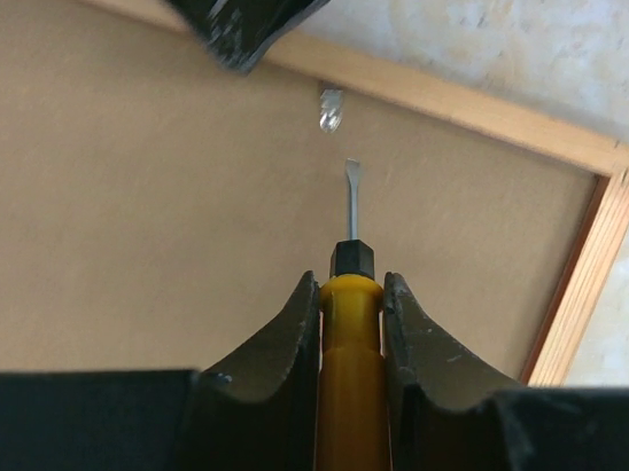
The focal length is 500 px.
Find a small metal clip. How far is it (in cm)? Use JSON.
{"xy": [332, 93], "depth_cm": 21.0}
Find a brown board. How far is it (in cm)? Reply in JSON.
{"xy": [102, 181], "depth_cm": 21.8}
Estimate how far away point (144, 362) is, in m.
0.23
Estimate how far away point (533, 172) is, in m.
0.21
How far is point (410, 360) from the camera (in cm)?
8.6
